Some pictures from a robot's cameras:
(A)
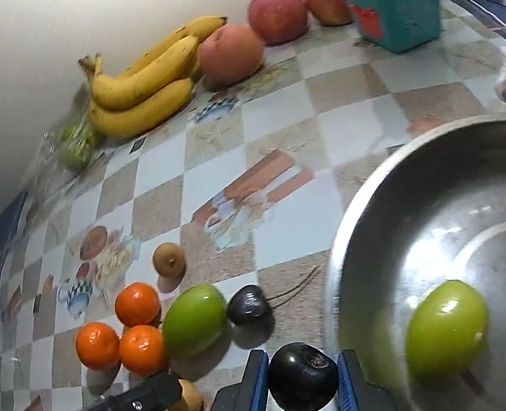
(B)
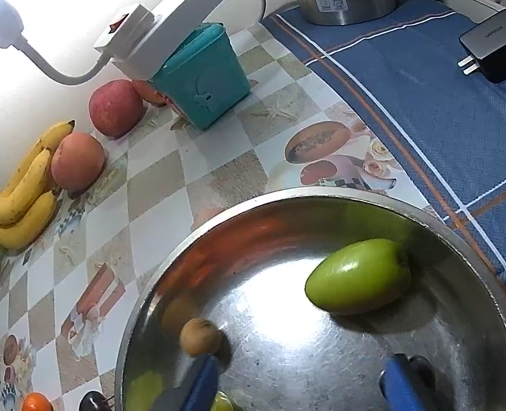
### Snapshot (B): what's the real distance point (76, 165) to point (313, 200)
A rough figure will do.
~12 in

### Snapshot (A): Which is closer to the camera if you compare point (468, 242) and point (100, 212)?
point (468, 242)

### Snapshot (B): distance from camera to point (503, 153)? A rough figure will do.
~7 in

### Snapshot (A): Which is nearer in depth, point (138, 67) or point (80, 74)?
point (138, 67)

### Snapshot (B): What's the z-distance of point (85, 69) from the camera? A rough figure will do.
~16 in

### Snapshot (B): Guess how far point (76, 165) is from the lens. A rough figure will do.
~14 in

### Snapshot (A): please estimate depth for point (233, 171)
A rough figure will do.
~11 in

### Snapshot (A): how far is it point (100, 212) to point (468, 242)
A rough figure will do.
~14 in

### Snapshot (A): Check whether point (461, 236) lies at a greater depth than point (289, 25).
no

